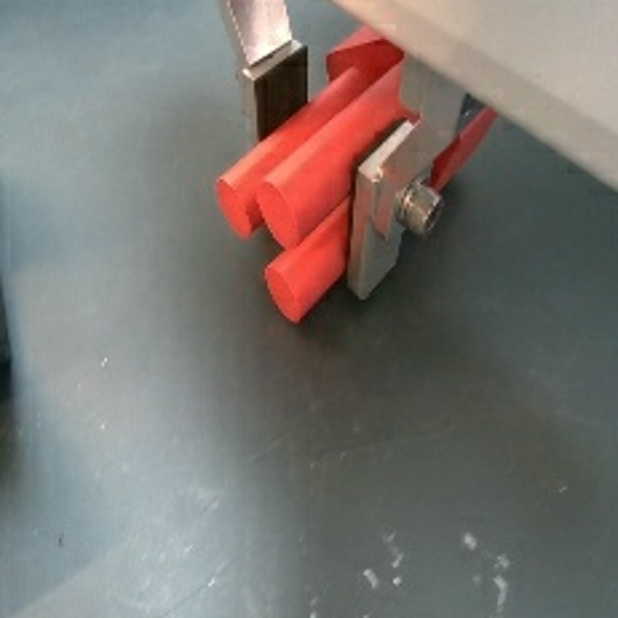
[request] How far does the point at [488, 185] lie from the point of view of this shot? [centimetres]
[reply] 17.6 centimetres, roughly.
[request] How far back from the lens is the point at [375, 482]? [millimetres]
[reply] Approximately 115 millimetres.
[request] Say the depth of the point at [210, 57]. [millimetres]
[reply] I'd say 207 millimetres.
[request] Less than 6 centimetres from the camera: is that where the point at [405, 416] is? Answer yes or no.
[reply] No
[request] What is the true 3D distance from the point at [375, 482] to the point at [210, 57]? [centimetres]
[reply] My estimate is 17.3 centimetres.
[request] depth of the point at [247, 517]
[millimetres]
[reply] 108 millimetres.
